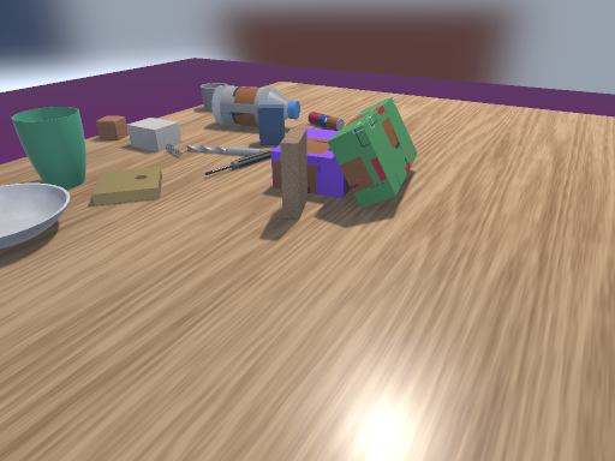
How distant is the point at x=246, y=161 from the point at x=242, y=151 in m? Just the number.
0.046
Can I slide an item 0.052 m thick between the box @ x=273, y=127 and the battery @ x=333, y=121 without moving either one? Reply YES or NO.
YES
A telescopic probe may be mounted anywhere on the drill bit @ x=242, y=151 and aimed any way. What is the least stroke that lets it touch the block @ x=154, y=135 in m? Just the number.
0.033
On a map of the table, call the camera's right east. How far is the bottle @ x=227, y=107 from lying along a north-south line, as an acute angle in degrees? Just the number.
72
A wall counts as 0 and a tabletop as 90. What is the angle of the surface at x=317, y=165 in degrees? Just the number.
0
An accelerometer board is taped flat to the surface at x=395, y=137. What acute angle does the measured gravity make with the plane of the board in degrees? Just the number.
30
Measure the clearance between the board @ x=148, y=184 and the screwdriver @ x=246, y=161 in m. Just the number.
0.054
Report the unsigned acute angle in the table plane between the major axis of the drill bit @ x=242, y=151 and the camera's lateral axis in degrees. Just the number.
14
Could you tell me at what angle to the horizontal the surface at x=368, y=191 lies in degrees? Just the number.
90
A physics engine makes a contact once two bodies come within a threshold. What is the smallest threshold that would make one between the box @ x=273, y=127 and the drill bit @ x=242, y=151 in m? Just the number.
0.042
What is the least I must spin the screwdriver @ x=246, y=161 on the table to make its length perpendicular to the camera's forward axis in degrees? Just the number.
45
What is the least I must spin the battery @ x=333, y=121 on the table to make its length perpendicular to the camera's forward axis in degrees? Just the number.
48
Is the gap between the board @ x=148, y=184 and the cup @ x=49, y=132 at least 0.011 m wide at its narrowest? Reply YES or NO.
YES
